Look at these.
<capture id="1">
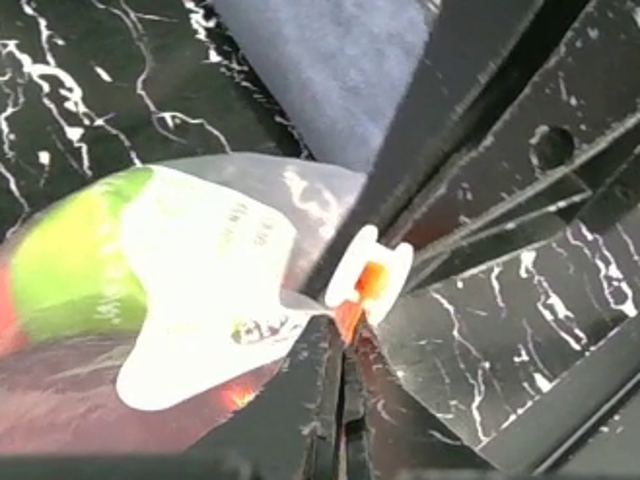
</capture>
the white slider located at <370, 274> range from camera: 168 mm
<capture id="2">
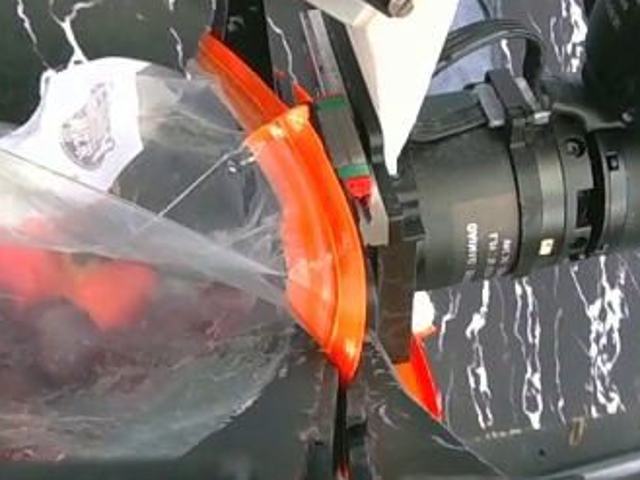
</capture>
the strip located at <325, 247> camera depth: 129 mm
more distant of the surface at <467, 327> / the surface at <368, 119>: the surface at <467, 327>
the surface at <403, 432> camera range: 93 mm
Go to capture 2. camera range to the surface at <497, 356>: 538 mm
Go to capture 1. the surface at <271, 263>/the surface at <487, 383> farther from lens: the surface at <487, 383>
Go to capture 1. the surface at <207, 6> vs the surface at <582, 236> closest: the surface at <207, 6>
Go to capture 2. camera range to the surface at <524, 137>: 198 mm
